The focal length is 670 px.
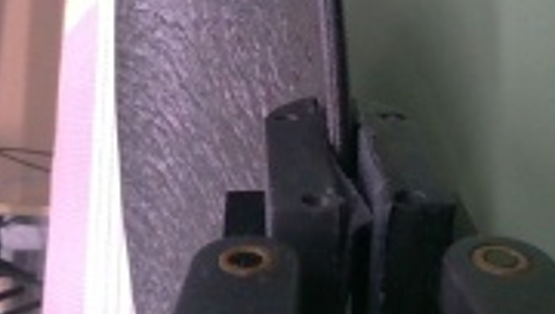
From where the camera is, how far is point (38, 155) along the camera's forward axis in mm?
1631

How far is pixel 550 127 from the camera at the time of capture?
0.156 meters

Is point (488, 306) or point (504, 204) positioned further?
point (504, 204)

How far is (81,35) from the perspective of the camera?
0.511 metres

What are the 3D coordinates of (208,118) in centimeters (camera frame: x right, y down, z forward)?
(-2.0, -1.1, 19.4)

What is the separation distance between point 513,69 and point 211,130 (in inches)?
3.27

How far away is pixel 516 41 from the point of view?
166mm

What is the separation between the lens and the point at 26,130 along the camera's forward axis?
1643 millimetres

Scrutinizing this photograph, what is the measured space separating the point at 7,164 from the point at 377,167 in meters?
1.657

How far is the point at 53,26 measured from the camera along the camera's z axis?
1.701 meters

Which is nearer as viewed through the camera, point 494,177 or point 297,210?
point 297,210

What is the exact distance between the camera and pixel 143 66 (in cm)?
23.4

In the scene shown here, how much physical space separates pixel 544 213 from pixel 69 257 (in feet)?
1.356

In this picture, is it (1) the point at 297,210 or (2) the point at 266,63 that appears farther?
(2) the point at 266,63

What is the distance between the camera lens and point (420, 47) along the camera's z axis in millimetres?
194

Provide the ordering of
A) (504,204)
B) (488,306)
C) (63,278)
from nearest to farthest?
(488,306) → (504,204) → (63,278)

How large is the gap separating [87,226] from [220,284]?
0.412 metres

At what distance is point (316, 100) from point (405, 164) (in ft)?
0.146

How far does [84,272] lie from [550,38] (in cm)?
37.7

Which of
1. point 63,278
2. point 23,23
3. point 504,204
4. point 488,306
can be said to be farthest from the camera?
point 23,23

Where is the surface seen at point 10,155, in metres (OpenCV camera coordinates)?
(-0.642, -0.004, 1.597)

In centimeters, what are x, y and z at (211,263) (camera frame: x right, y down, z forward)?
(-0.7, 1.2, 7.6)

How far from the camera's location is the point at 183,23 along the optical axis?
0.205m
